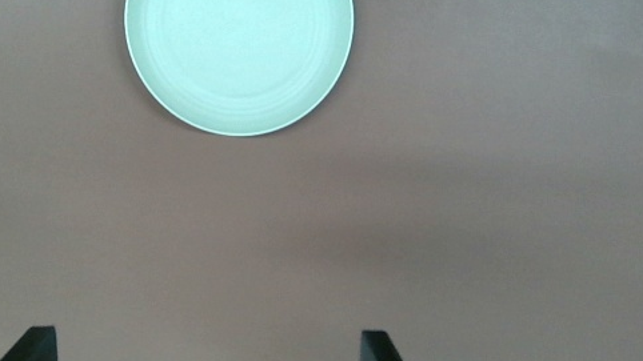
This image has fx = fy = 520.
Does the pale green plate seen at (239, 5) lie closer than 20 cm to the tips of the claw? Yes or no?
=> No.
